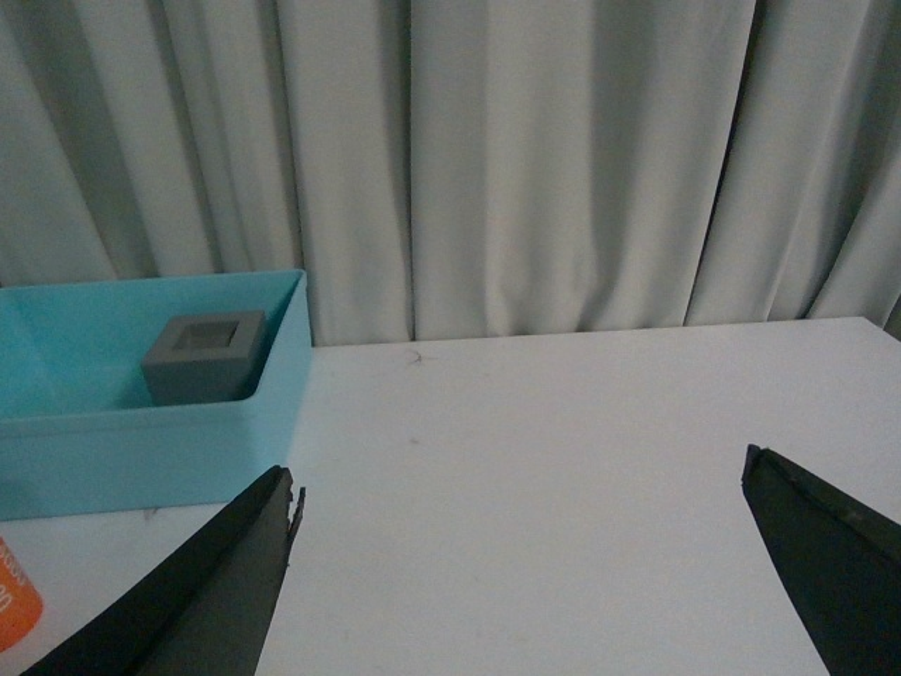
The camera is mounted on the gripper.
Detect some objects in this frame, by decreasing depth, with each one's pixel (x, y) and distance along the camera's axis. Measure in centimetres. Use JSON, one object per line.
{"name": "gray curtain", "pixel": [432, 168], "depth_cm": 54.0}
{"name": "dark gray block", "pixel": [199, 358], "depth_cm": 47.7}

